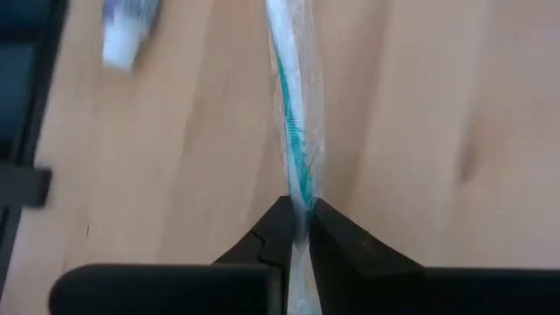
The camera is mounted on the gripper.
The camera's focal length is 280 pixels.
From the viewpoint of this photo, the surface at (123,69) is 17 centimeters away.
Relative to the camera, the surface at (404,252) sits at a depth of 13 centimeters.
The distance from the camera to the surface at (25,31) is 18 centimeters.
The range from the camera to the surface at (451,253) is 12 centimeters.
